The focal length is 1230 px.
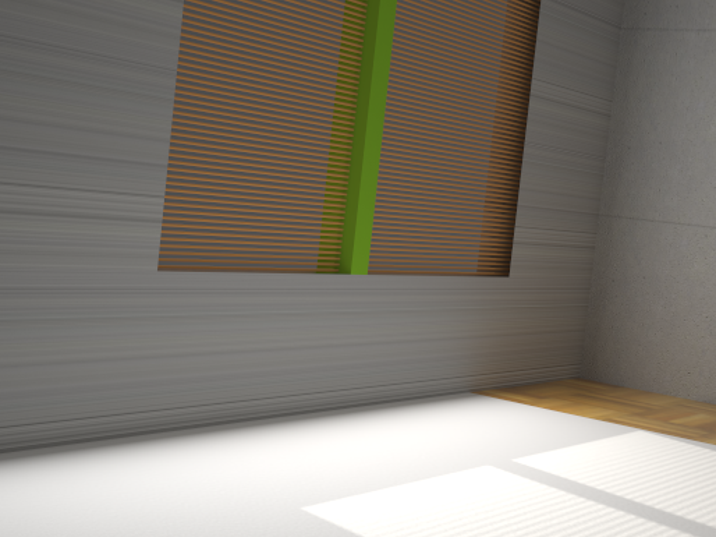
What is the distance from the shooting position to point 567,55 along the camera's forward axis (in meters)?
7.44

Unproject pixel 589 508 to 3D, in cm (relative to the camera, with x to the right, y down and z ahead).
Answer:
(86, 89, 452)

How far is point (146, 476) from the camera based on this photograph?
14.3 ft

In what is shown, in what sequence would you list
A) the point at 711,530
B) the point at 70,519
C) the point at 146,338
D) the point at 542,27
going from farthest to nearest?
1. the point at 542,27
2. the point at 146,338
3. the point at 711,530
4. the point at 70,519

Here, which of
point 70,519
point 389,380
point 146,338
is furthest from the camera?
point 389,380

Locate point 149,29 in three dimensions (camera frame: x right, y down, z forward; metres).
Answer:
(-0.80, -0.92, 4.79)

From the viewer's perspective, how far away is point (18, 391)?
451 centimetres

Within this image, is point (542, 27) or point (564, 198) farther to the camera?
point (564, 198)

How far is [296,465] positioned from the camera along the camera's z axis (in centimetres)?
475

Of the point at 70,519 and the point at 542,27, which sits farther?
the point at 542,27

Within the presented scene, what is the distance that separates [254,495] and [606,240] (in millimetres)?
4368

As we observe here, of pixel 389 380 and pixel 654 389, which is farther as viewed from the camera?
pixel 654 389

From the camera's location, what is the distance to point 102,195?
4.70m

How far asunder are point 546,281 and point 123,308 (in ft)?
11.3

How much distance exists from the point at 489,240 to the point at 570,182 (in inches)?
27.6

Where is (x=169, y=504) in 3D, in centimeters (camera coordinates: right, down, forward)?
(-61, 76, 403)

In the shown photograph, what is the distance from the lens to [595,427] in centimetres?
627

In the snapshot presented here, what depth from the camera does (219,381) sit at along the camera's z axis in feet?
17.5

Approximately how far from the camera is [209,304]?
5.23 metres

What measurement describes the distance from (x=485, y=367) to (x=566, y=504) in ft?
8.47

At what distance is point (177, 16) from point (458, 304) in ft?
8.48

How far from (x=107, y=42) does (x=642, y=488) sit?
273 centimetres

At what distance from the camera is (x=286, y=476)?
4562 millimetres
